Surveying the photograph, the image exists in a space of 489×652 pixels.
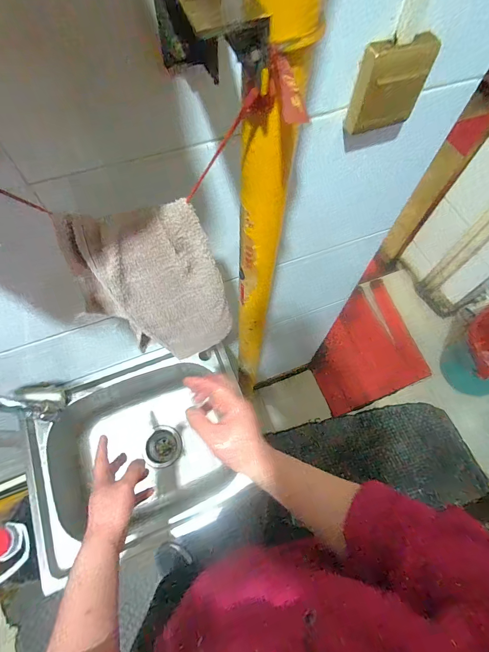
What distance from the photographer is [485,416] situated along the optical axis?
155.6cm

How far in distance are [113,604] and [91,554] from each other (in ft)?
0.208

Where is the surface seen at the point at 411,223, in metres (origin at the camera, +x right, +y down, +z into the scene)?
(0.912, -0.561, 1.788)

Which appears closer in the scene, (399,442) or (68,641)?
(68,641)

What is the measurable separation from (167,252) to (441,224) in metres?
1.737

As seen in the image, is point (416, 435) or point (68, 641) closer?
point (68, 641)

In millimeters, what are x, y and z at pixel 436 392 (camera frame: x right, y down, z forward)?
(972, 337, 1658)

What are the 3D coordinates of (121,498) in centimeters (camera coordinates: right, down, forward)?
(-17.6, 24.7, 47.0)

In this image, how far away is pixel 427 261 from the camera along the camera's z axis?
5.710 ft

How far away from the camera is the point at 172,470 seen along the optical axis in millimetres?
885

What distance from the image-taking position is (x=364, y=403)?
159.2 centimetres

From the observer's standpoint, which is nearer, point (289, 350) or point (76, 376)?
point (76, 376)

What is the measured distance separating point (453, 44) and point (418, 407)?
1419 millimetres

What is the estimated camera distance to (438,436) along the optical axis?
1.497 m

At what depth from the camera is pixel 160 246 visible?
0.300m

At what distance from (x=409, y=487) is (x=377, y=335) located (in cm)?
75.0

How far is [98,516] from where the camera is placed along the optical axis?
1.470 feet

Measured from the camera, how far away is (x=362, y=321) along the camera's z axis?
1814 millimetres

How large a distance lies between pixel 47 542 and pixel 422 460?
1487 mm

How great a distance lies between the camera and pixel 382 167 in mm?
656

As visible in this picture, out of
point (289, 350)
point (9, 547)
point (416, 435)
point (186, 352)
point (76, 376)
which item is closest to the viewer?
point (186, 352)

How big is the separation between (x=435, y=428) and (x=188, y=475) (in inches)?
47.40

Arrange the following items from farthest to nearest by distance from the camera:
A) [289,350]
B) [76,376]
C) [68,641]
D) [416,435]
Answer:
[416,435]
[289,350]
[76,376]
[68,641]
